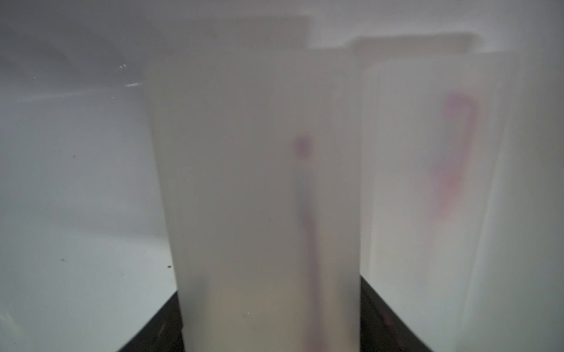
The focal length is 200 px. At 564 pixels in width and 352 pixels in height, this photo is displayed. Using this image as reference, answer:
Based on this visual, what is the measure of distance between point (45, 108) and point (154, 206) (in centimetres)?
5.9

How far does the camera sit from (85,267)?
10.7cm

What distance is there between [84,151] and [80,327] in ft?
0.337

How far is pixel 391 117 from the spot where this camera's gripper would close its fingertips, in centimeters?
9.6

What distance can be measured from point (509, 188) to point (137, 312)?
0.238m

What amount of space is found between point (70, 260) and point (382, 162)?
174 millimetres

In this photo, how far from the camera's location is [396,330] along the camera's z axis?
66 millimetres

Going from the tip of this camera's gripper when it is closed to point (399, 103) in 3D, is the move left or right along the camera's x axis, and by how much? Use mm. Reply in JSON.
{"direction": "right", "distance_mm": 62}

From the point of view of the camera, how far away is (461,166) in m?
0.113

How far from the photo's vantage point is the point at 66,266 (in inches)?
4.15

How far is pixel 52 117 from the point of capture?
0.086 meters

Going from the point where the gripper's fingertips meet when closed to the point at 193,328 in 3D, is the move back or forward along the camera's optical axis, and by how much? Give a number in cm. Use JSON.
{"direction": "back", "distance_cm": 2.2}

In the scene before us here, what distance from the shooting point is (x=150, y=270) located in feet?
0.373

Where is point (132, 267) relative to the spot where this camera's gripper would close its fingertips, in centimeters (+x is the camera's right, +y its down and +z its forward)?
(-8.1, 0.0, 1.6)

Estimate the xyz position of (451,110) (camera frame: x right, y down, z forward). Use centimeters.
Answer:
(9.2, -3.0, 10.3)

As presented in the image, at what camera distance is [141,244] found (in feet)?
0.358

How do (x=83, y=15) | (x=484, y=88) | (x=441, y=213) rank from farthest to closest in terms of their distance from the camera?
1. (x=441, y=213)
2. (x=484, y=88)
3. (x=83, y=15)

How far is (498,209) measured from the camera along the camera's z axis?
0.125 metres

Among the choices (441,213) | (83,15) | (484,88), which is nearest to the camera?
(83,15)

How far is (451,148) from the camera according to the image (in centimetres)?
10.9

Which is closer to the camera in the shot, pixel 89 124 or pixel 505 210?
pixel 89 124

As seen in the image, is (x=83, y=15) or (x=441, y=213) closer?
(x=83, y=15)

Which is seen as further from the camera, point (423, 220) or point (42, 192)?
point (423, 220)

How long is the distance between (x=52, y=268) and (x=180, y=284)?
83mm

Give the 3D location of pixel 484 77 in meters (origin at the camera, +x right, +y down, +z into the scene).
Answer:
(0.105, -0.044, 0.099)

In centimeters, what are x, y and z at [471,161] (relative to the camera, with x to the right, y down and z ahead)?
(11.3, -0.5, 11.3)

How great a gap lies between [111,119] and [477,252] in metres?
0.228
